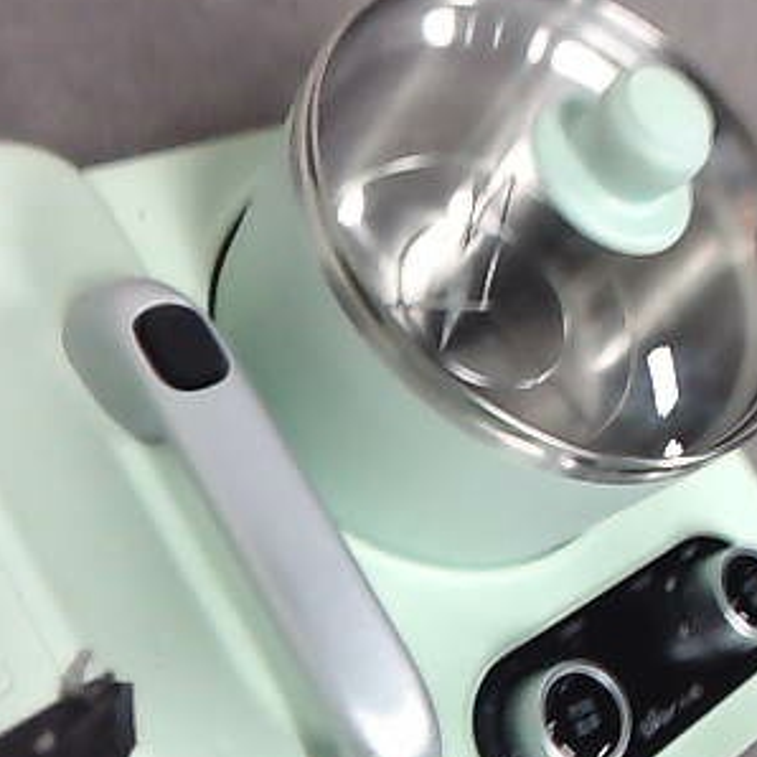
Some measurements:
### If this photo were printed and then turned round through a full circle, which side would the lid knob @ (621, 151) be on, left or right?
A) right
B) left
A) right

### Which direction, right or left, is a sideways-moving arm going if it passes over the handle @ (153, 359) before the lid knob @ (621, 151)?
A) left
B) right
B) right

